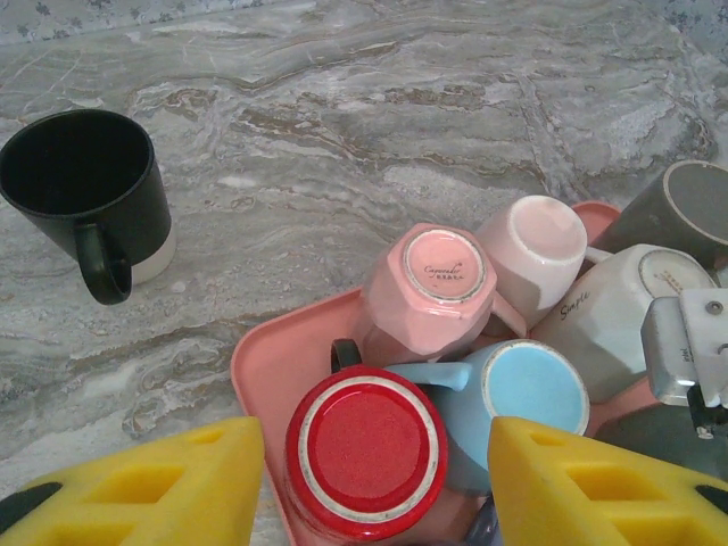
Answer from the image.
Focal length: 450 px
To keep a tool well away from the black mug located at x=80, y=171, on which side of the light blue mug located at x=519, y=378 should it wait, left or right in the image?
right
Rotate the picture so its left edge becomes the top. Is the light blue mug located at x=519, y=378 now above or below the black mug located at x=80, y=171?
below
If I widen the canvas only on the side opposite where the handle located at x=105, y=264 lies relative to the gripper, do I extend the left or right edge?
right
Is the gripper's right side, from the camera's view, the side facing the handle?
no
